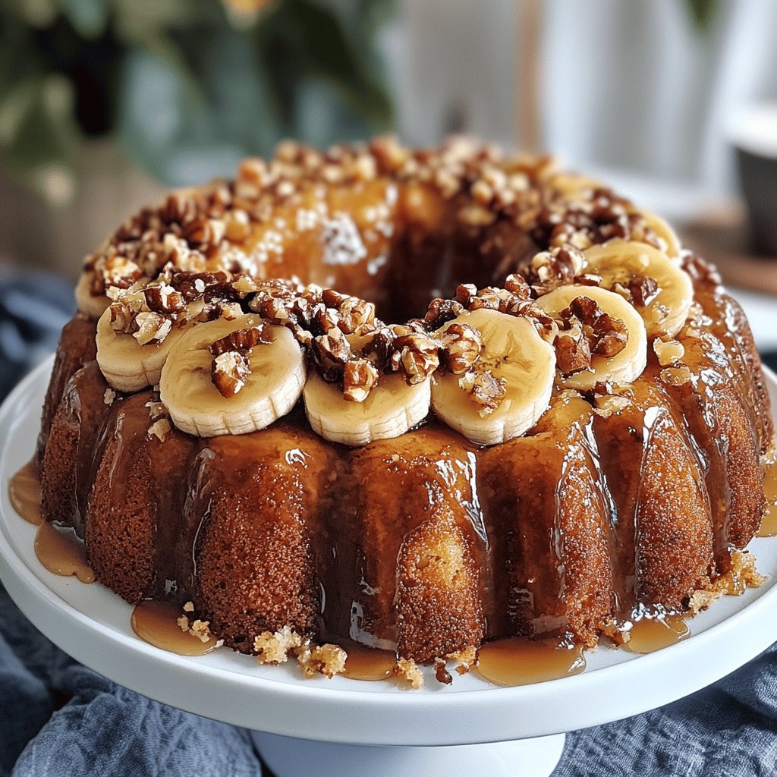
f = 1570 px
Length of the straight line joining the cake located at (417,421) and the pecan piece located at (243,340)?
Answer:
~0.056 meters
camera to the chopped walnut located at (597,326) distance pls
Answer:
~0.466 meters
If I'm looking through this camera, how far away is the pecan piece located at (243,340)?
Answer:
~0.456 meters
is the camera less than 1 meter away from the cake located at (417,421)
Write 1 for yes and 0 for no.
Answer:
1
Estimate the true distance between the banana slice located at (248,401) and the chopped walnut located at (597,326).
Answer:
~0.106 meters
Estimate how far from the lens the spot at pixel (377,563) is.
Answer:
~0.445 meters
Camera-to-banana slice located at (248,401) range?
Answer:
~0.445 meters
